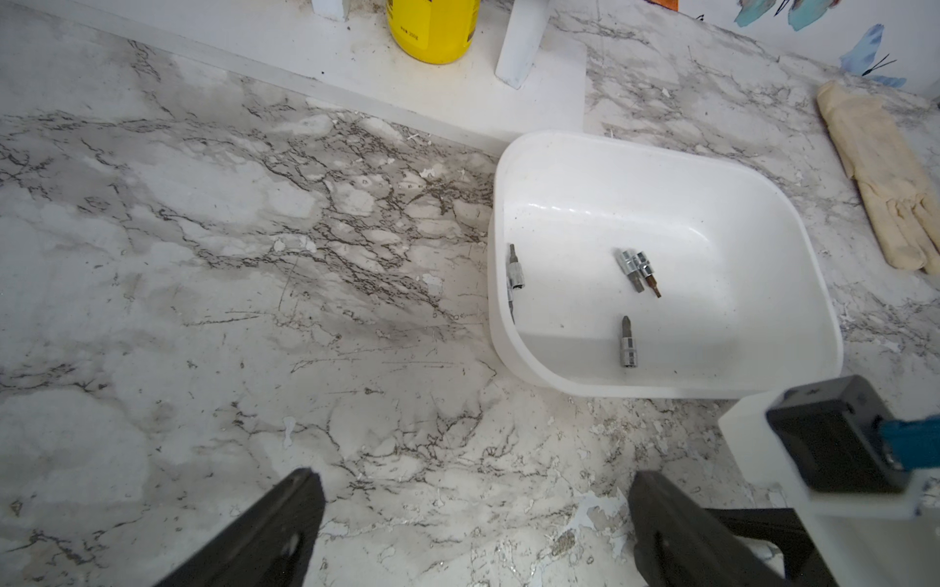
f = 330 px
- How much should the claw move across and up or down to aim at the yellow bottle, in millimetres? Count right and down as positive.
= (-31, -147)
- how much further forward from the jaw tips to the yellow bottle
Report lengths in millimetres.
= 245
